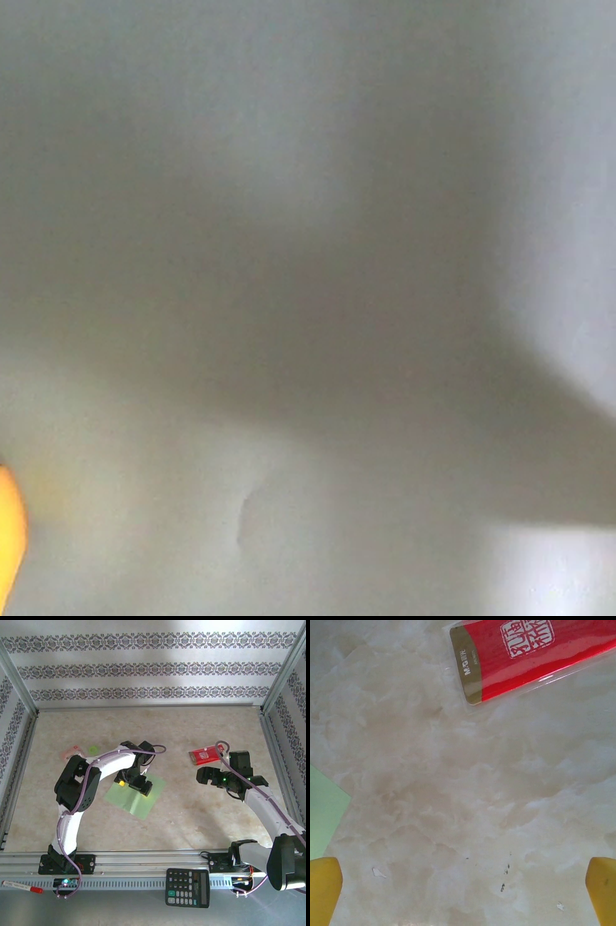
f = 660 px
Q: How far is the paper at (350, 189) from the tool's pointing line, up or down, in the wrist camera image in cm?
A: 5 centimetres up
